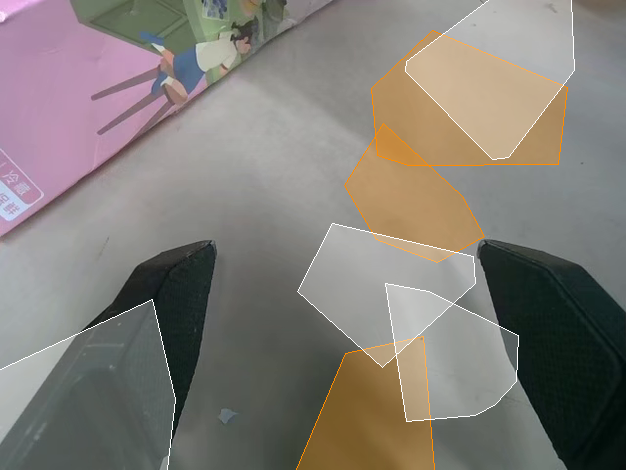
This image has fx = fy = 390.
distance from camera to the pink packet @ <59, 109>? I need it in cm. approx. 10.4 cm
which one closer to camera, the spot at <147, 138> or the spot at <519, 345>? the spot at <519, 345>
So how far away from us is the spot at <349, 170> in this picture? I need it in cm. approx. 13.2 cm
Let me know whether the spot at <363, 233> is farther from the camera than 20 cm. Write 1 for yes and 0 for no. 0
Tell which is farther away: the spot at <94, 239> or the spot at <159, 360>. the spot at <94, 239>
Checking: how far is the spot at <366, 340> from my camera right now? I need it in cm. approx. 10.3 cm
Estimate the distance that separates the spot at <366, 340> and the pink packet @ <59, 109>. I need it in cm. approx. 10.4 cm
